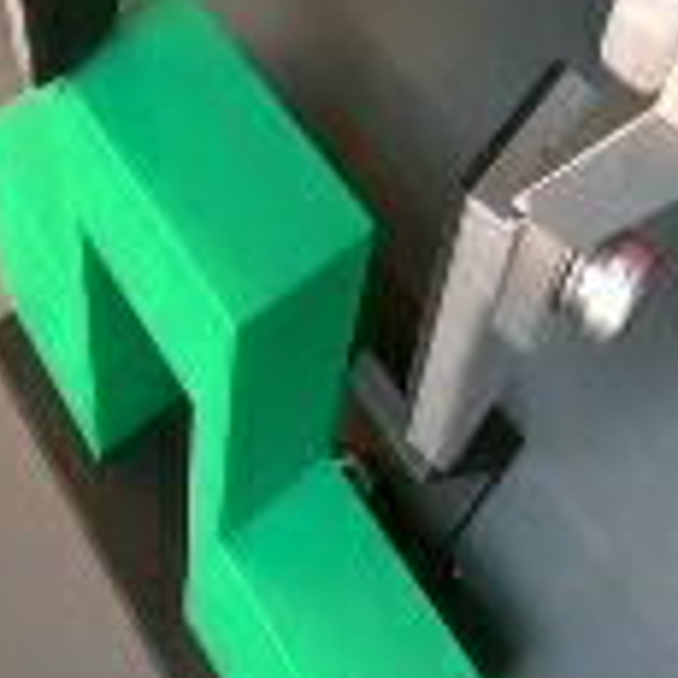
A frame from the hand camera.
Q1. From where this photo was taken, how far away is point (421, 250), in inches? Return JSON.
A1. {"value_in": 9.2}

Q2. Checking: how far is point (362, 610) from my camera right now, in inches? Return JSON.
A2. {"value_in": 7.3}

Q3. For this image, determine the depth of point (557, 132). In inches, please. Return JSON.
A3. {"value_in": 4.4}

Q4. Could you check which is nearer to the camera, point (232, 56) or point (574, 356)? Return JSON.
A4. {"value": "point (232, 56)"}

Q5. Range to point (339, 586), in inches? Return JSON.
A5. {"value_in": 7.4}

